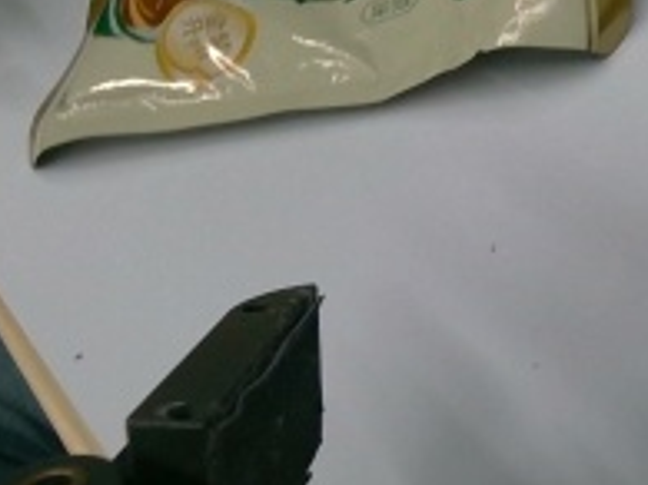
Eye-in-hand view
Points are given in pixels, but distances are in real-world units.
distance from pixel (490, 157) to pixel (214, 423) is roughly 11.7 cm
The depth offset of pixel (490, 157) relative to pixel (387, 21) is -3.6 cm.
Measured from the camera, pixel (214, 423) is 6.7 cm away.
